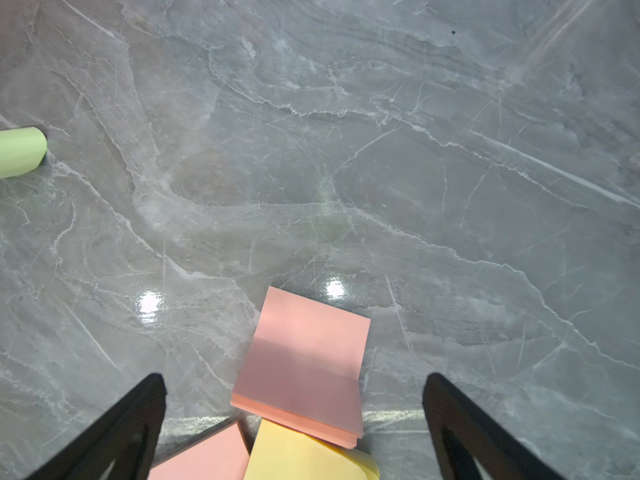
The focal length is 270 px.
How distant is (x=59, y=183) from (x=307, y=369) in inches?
9.84

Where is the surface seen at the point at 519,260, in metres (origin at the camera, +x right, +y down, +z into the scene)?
(0.149, 0.014, 0.220)

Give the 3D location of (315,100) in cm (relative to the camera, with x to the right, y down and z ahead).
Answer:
(-0.5, -11.6, 23.9)

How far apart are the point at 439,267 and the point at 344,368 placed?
0.329 ft

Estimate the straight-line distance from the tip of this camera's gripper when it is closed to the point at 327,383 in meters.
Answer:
0.09

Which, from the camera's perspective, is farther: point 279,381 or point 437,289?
point 437,289

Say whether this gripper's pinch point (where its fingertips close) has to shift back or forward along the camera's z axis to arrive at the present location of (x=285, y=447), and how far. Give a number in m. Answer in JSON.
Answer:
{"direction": "forward", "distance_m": 0.074}

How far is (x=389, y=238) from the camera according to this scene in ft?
0.71

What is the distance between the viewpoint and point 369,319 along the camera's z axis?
0.20 meters

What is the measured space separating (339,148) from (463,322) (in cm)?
15.7

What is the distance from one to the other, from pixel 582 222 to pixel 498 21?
0.613 ft

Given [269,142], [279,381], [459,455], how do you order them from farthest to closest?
1. [269,142]
2. [279,381]
3. [459,455]

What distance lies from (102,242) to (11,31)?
0.24m

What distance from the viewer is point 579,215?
230 mm

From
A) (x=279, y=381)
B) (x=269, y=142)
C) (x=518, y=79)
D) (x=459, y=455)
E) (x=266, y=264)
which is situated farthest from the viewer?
(x=518, y=79)

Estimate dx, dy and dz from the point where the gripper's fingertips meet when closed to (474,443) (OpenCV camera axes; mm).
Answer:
(48, 1, -21)

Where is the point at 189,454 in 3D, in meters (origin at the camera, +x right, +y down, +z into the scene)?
(-0.086, 0.129, 0.169)

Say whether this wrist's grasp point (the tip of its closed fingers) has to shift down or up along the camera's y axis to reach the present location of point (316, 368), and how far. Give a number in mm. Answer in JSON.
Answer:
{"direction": "down", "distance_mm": 33}

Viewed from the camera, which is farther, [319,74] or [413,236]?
[319,74]

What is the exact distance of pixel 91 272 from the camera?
19.6 cm

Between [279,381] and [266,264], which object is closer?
[279,381]

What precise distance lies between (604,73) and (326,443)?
1.200 ft

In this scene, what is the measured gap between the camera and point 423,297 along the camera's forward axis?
0.688ft

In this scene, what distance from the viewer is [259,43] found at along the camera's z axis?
0.25 meters

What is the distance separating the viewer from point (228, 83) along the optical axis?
0.24 metres

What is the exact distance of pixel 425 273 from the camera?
0.21m

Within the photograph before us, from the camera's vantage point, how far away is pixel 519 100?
250 mm
